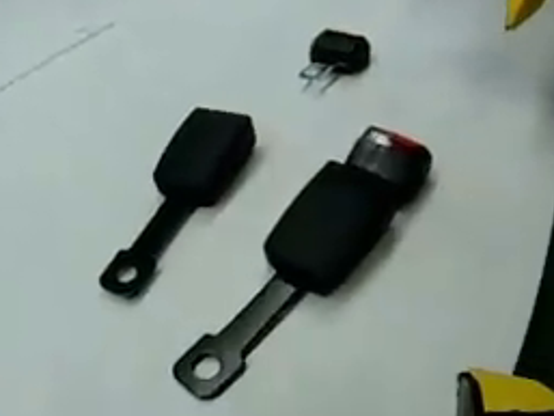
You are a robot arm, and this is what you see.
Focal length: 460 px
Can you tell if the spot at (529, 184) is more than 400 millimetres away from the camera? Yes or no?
no
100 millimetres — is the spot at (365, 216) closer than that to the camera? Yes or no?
no
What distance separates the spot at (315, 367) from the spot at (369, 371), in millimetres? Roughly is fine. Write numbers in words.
twenty-seven millimetres
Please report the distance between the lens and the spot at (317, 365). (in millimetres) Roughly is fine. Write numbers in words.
two hundred twenty millimetres
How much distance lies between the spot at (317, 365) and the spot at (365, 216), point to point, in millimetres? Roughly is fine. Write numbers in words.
eighty-three millimetres
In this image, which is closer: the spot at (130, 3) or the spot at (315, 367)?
the spot at (315, 367)
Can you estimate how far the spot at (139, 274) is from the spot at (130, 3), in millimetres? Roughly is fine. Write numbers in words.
five hundred five millimetres
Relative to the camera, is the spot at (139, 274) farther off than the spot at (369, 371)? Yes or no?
yes
